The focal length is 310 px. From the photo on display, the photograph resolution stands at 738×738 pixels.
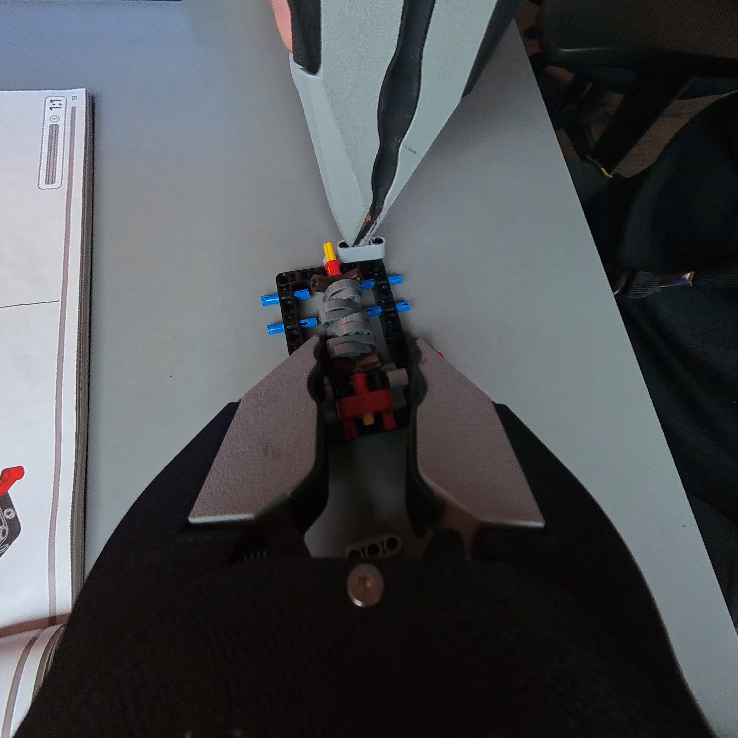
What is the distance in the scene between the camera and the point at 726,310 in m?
0.179

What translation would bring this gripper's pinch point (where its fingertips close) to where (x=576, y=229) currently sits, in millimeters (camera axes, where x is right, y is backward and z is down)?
(129, -39, -71)

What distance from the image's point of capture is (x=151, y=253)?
160 mm

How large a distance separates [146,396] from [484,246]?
19.3 centimetres

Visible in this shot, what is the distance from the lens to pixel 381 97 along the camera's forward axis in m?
0.098

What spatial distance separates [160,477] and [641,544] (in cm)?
20.0

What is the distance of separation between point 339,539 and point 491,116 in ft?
0.894

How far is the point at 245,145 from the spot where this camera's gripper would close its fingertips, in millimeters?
140

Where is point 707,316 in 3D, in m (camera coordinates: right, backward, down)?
(0.202, -0.185, -0.032)

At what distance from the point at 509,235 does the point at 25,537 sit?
26.9cm

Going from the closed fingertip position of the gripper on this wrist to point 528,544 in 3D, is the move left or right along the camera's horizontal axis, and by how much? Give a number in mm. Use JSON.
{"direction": "right", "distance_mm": 31}

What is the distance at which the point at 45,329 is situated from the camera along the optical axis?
14.0 centimetres

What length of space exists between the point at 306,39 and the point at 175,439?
5.81 inches

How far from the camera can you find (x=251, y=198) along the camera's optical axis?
0.174 meters

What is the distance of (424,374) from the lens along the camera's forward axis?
0.344 ft

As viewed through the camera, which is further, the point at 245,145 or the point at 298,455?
the point at 245,145

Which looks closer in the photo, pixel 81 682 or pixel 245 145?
pixel 81 682

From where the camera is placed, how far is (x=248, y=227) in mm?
169

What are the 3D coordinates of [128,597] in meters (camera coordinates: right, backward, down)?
(-0.040, -0.052, 0.038)

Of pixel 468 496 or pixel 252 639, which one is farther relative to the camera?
pixel 468 496

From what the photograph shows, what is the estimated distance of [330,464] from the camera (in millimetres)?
142

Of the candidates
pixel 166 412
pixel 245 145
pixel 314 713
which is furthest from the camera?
pixel 245 145

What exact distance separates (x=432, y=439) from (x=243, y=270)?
5.32 inches

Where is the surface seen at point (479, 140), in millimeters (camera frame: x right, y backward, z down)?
(72, -202, -150)

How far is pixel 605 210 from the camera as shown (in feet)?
0.913

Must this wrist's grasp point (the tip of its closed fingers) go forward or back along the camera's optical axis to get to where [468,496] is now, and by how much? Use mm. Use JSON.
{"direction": "back", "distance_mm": 85}

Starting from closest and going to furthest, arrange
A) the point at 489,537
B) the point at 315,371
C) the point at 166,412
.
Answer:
the point at 489,537, the point at 315,371, the point at 166,412
